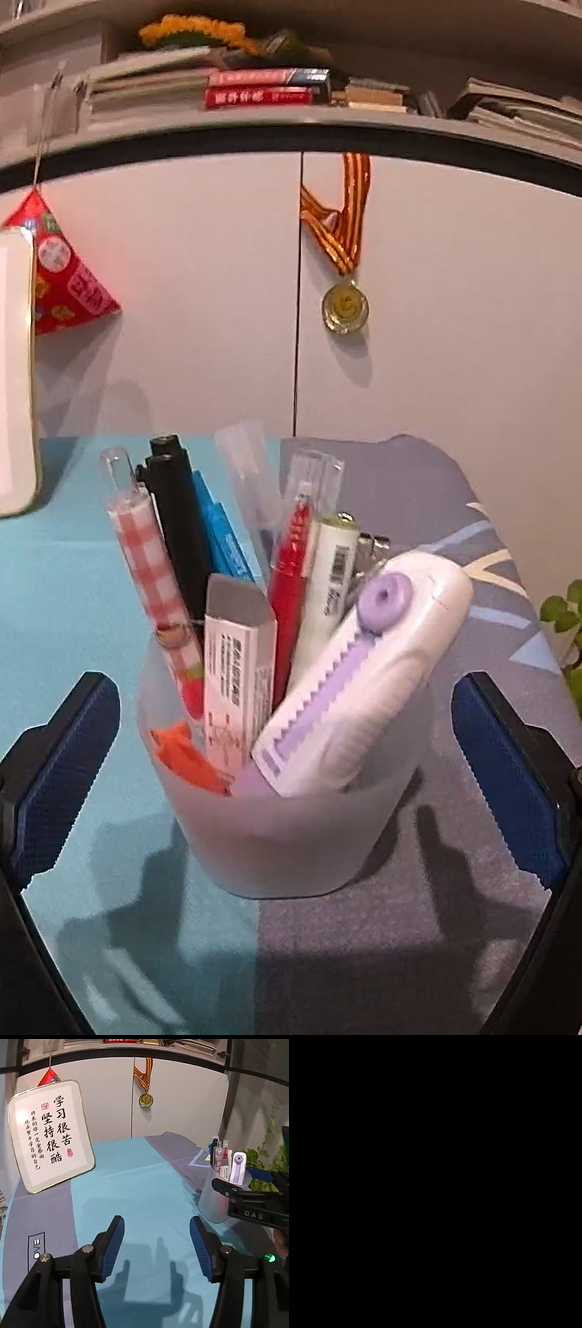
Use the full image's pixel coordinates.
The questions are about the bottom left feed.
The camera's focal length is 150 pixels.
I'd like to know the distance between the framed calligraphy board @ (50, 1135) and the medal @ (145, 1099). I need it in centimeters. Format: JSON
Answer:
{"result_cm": 44.9}
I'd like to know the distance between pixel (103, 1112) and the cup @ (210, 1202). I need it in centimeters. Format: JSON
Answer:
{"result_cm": 56.4}
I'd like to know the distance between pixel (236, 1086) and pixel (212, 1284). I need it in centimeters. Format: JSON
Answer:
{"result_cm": 97.2}
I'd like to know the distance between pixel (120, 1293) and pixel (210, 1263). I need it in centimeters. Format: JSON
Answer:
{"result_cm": 15.8}
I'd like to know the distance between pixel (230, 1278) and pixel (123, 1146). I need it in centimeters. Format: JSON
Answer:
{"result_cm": 46.0}
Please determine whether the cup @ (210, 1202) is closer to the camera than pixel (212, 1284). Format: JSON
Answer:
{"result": false}
